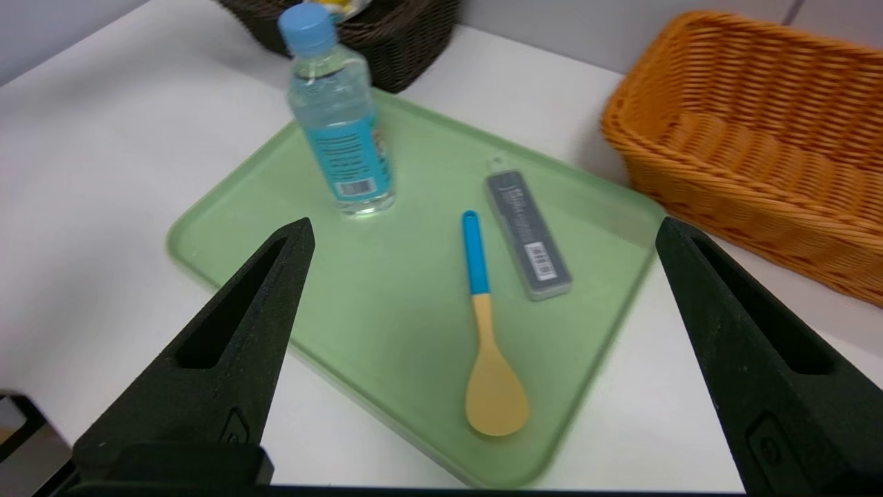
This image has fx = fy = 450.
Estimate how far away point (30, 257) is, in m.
0.421
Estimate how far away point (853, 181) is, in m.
0.373
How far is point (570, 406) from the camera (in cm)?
30.3
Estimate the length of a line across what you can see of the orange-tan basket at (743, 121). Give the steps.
Physical size ≈ 18.0 cm
Edge pixels: (732, 241), (804, 33)
Size in pixels = √((804 - 732)² + (241 - 33)²) = 220 px
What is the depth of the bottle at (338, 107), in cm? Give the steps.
Physical size ≈ 5.7 cm
Edge pixels: (295, 117), (372, 100)
Size in pixels = √((372 - 295)² + (117 - 100)²) = 79 px
Depth = focal length × physical size / size in pixels = 450 × 5.7 / 79 = 32.5 cm
